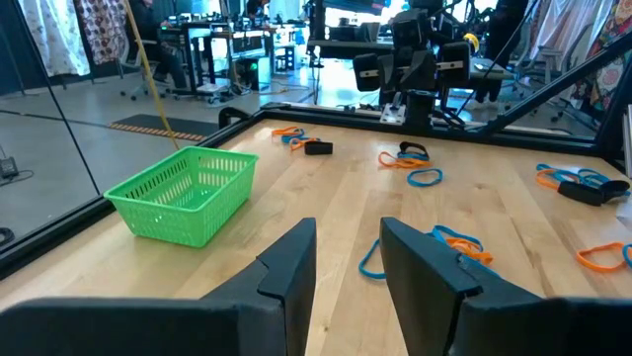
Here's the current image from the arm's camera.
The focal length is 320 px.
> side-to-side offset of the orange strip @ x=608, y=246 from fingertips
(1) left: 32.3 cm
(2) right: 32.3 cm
(2) right: 32.3 cm
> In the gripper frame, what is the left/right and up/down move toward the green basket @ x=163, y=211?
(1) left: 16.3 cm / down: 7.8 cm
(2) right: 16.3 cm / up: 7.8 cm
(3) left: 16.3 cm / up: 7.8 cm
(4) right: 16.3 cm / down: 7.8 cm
(1) left: 16.3 cm / down: 7.8 cm
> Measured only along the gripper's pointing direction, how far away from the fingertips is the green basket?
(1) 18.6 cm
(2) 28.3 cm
(1) 18.6 cm
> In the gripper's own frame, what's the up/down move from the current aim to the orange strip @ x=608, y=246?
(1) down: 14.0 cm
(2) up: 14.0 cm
(1) down: 14.0 cm
